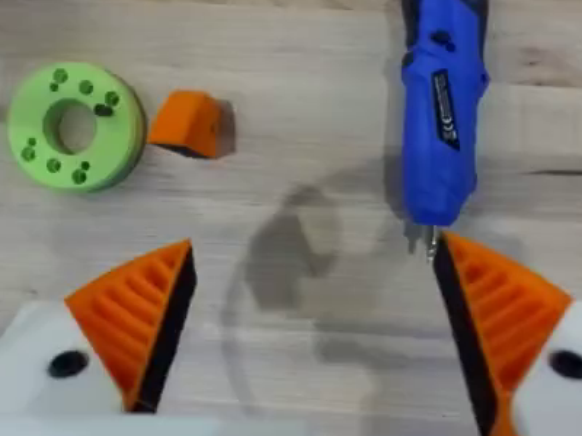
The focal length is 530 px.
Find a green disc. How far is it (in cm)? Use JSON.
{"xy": [69, 85], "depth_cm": 35.7}
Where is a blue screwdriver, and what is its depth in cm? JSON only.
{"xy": [444, 73], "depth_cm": 32.6}
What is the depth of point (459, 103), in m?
0.327
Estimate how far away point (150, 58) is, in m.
0.375
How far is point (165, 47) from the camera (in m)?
0.374
